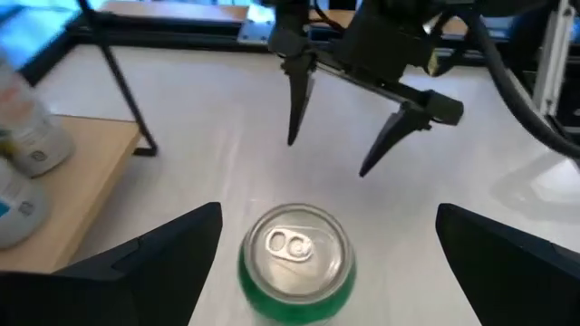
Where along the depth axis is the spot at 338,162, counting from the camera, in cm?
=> Close to 34.0 cm.
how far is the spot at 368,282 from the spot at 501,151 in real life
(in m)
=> 0.244 m or so.
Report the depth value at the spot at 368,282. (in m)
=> Roughly 0.258 m from the viewpoint.
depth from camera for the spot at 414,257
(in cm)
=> Depth: 27.2 cm.
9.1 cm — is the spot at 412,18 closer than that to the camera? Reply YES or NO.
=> NO
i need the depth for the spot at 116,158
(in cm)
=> I'd say 27.7 cm.
